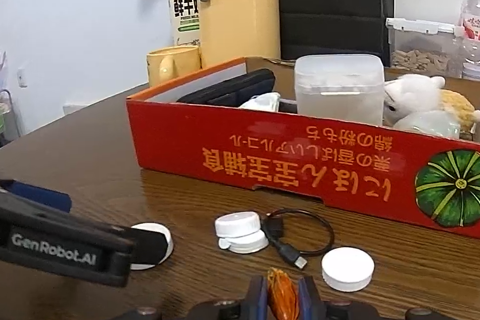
<question>In a selfie-style mirrored version of this photo, is the plush toy on the right side?</question>
<answer>no</answer>
<question>If the camera fired its flash, would the plush toy catch more of that light than the lone white cap at pixel 347,269?</question>
<answer>no</answer>
<question>Ranking the objects by how close they appear to the image's bottom edge, closest first, does the plush toy rank above the lone white cap at pixel 347,269?</question>
<answer>no</answer>
<question>Which thirds line could the plush toy reach without crossing the centre of the frame: right or left?</question>
<answer>right</answer>
